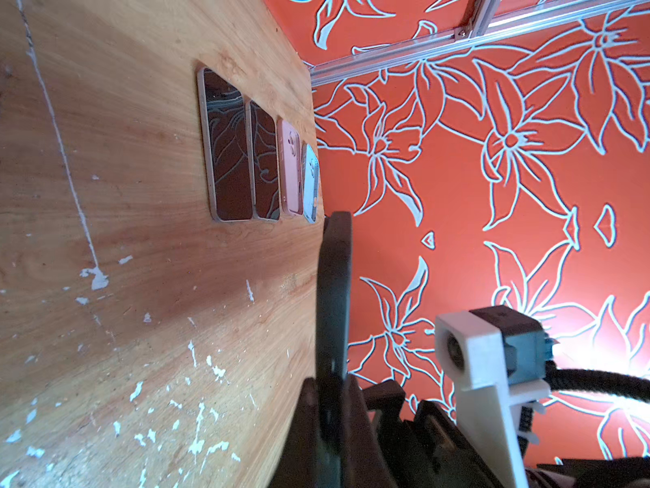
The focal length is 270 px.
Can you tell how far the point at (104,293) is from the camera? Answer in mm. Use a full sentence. The estimated depth of the point at (104,293) from the camera is 174 millimeters.
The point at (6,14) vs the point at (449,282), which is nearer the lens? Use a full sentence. Between the point at (6,14) and the point at (449,282), the lens is nearest to the point at (6,14).
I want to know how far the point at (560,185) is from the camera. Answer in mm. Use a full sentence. The point at (560,185) sits 618 millimeters from the camera.
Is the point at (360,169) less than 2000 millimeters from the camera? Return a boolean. True
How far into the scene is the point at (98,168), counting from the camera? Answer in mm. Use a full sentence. Measured from the camera, the point at (98,168) is 174 millimeters away.
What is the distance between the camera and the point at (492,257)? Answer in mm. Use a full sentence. Relative to the camera, the point at (492,257) sits at a depth of 671 millimeters.
